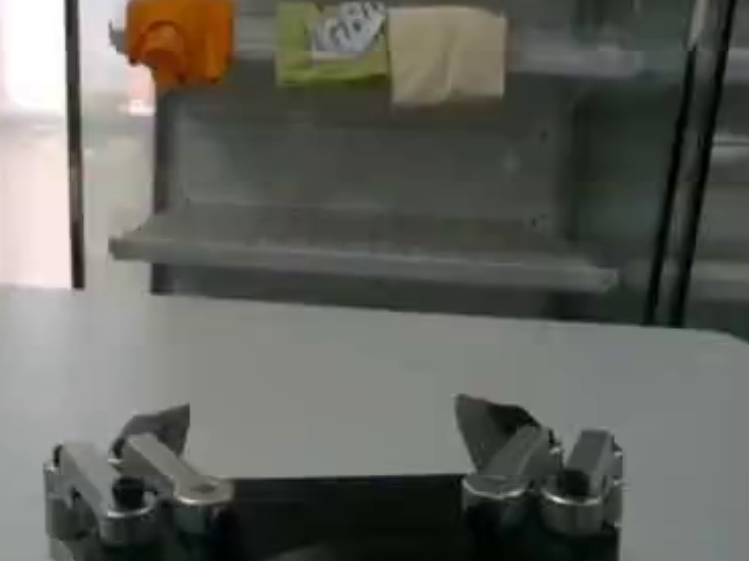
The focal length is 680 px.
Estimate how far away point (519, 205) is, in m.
1.52
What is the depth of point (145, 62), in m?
1.15
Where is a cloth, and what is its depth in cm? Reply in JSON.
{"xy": [447, 39], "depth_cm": 110.8}
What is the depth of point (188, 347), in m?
0.54
